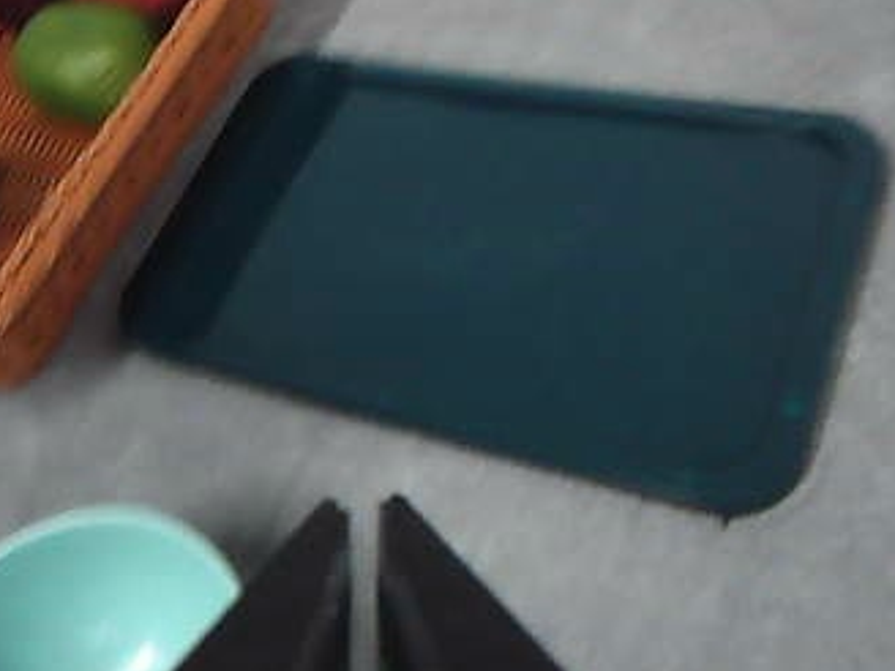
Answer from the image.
[request] Tell me whether the hand should shift up or down, as the wrist camera sees it, to point at the bowl near 77,615.
[reply] Down.
[request] Robot, how far forward along the approach axis is the bowl near 77,615 from your fingertips? Measure in centimeters.
[reply] Roughly 22.7 cm ahead of the tips.
[request] Give me the side offset to the bowl near 77,615, measured from the fingertips. Measure in centimeters.
[reply] Best guess: 9.2 cm left.
